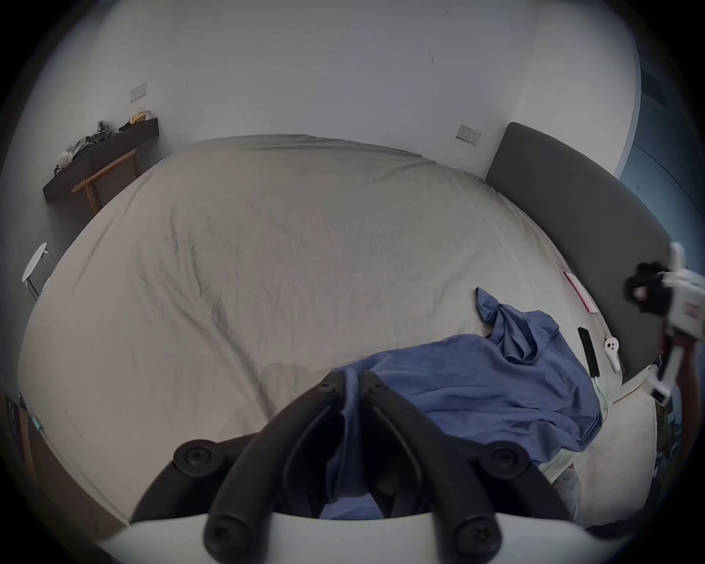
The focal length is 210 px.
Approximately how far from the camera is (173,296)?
0.776 feet

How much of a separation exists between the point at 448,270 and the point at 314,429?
15.35 inches

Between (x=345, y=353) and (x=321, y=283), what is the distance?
11.2cm

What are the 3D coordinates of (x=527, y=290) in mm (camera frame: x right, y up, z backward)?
(442, -20, -409)

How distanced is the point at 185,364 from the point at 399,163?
3.356ft

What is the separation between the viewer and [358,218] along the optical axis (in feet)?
1.47

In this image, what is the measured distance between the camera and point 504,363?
8.84 inches

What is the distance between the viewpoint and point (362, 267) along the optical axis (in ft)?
1.13

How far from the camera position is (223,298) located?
0.26m

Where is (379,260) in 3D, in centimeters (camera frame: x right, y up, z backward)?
(4.7, 4.0, -36.5)

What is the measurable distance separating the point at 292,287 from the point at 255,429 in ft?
0.63

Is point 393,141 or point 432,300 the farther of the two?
point 393,141

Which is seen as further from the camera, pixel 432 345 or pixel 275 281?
pixel 275 281

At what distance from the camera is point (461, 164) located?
1146 millimetres

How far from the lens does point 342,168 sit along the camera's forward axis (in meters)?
0.66

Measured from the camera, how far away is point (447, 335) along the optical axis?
28.5 centimetres

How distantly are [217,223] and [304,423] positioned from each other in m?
0.43

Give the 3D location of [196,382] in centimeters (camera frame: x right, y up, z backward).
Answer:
(-17.9, -11.3, -17.7)

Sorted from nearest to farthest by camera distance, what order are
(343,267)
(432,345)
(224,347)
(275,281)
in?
(224,347) < (432,345) < (275,281) < (343,267)

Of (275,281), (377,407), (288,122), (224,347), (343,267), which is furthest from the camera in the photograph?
(288,122)

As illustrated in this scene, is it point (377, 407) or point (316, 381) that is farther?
point (316, 381)

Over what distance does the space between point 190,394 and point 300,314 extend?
0.567 feet

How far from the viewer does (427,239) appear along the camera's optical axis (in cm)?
44.7
